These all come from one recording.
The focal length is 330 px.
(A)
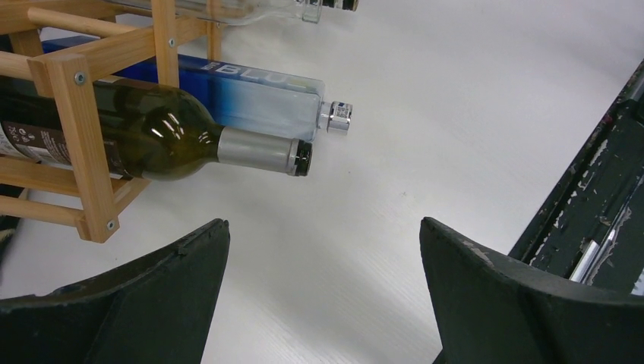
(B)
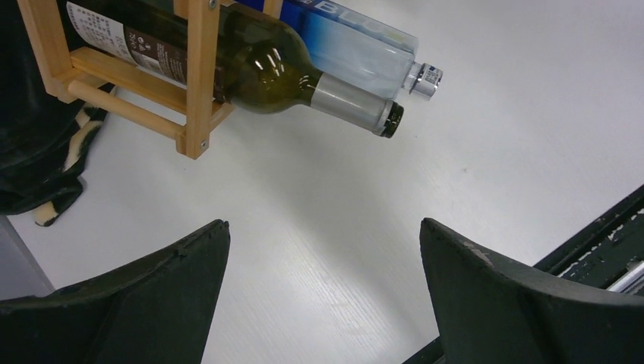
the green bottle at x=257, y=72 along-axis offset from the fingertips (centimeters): 13
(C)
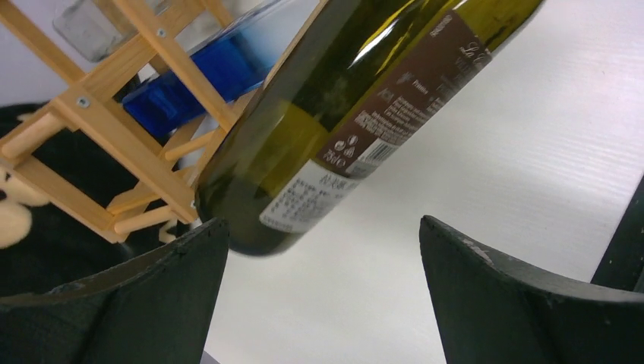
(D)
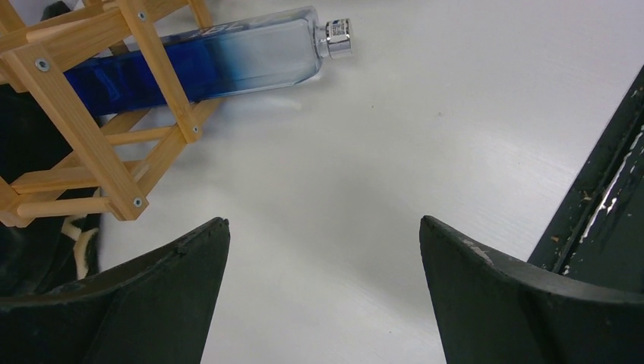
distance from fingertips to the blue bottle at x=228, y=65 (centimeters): 24
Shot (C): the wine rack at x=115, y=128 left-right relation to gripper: left
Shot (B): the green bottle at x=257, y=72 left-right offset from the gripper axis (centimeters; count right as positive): -5
